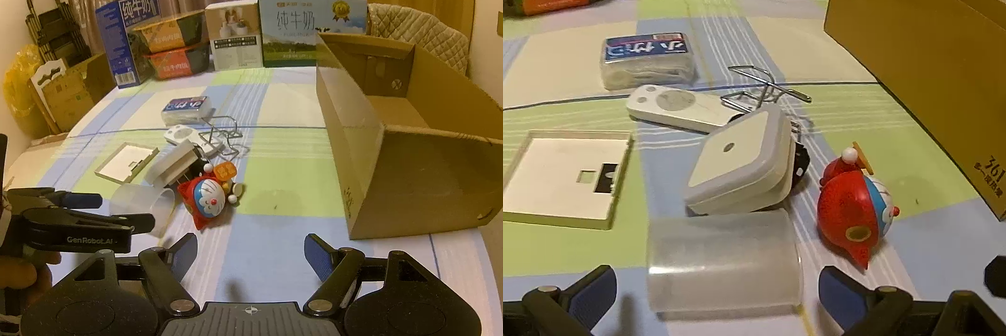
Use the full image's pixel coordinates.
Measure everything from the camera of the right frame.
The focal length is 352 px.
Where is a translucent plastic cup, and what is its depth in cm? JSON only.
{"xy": [725, 263], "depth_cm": 16.0}
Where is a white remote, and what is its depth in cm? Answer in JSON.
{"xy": [674, 107], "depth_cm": 26.8}
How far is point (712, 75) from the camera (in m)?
0.325
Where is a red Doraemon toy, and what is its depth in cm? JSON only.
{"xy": [853, 207], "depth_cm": 17.2}
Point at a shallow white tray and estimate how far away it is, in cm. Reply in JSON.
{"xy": [561, 179], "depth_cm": 22.3}
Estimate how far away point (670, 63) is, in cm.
29.4
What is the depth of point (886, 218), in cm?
17.3
